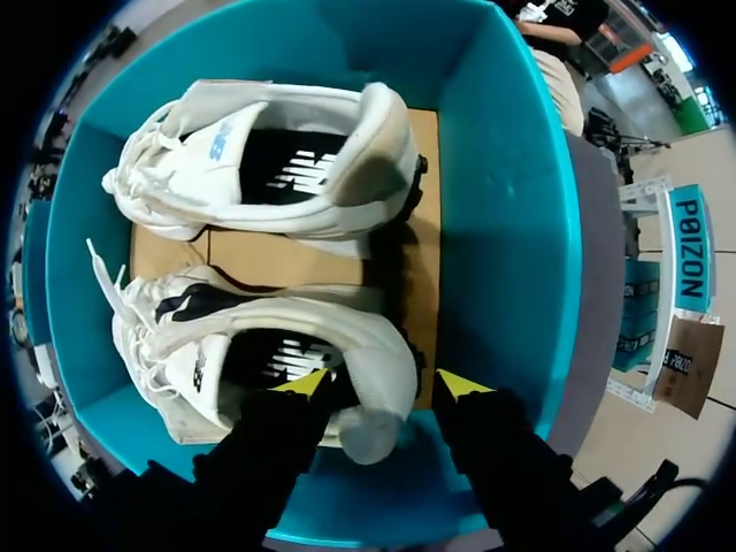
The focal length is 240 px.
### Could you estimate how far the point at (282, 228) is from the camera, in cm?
10.4 centimeters

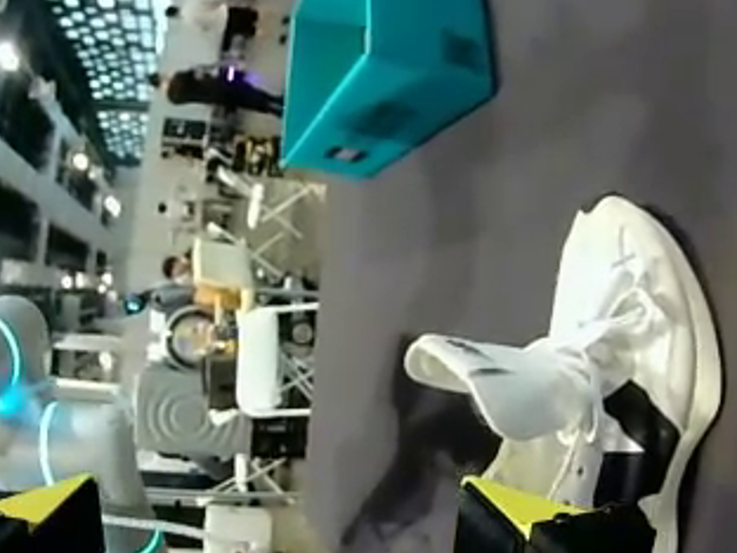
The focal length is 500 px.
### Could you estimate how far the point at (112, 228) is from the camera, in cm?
615.5 centimeters

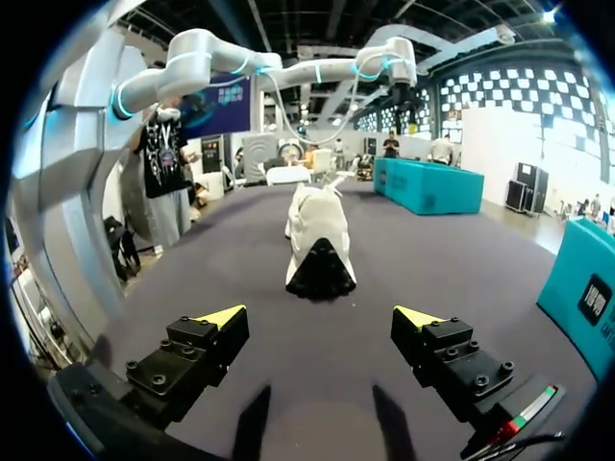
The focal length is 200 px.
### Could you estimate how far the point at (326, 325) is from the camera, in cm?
20.2 centimeters

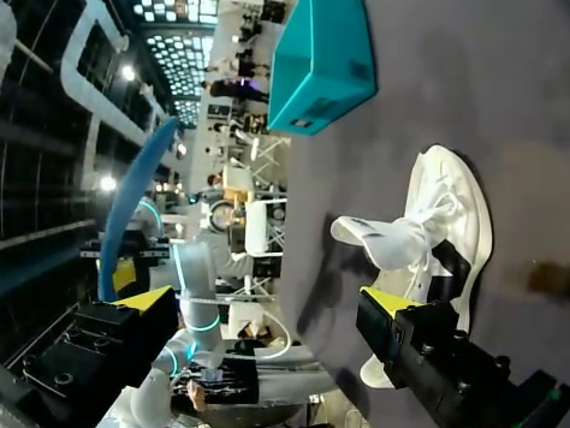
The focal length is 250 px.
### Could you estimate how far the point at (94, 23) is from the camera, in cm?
315.5 centimeters

